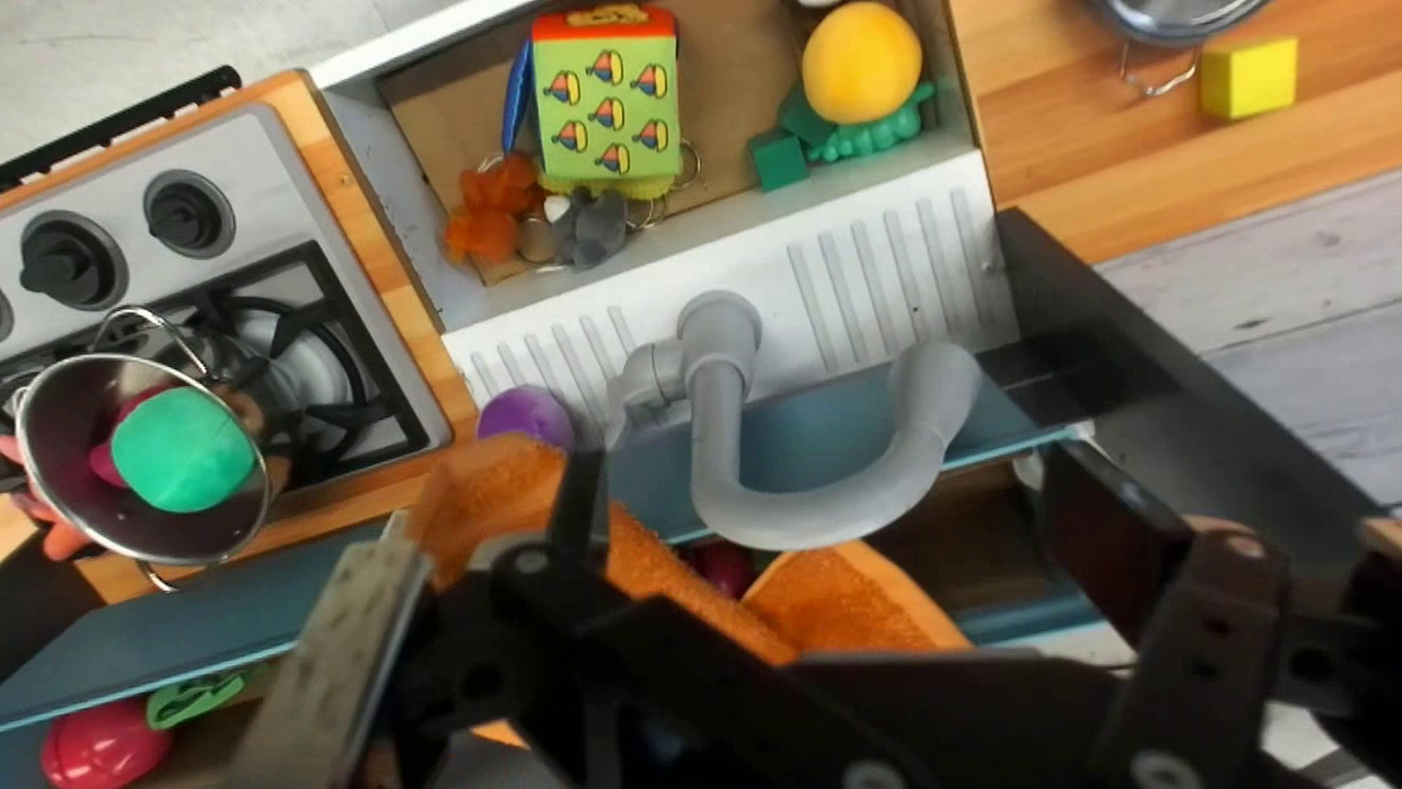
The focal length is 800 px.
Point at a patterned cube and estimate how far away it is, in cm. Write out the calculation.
Location: (1249, 72)
Opposite edges: (1245, 46), (1255, 114)
Size in pixels = √((1255 − 1245)² + (114 − 46)²) = 69 px
Real size ≈ 3.2 cm
Depth = focal length × real size ÷ size in pixels = 800 × 3.2 ÷ 69 = 37.1 cm
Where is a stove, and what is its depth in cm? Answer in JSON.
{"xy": [192, 233], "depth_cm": 42.2}
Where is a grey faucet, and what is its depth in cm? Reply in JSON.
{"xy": [693, 368], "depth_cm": 38.8}
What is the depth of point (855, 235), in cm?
43.2
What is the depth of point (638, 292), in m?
0.449
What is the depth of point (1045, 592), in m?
0.340
